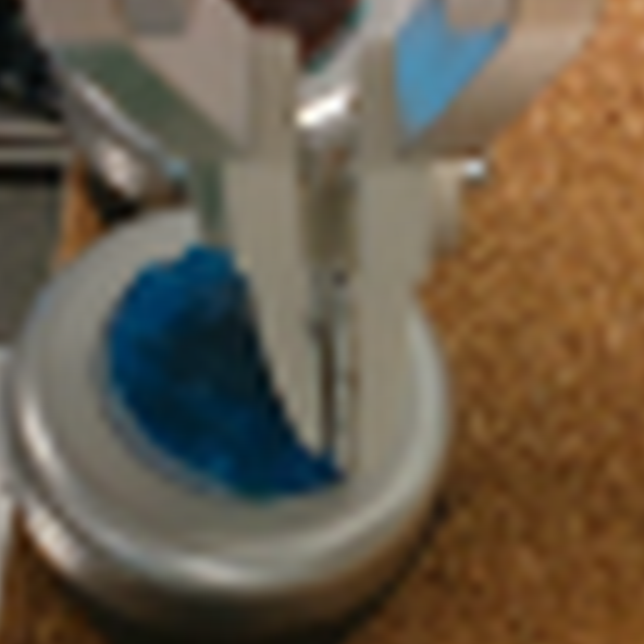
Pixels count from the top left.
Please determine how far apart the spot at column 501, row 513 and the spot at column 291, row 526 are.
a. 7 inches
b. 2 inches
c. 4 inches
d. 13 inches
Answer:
b
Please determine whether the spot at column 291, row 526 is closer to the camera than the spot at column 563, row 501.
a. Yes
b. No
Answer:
a
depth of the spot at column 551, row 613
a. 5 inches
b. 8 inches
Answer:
b
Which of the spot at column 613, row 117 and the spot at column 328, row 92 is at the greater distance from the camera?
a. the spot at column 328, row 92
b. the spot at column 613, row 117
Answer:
b
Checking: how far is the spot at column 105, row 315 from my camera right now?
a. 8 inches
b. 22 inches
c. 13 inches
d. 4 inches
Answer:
a
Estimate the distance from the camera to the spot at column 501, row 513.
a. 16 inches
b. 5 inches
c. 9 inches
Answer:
c
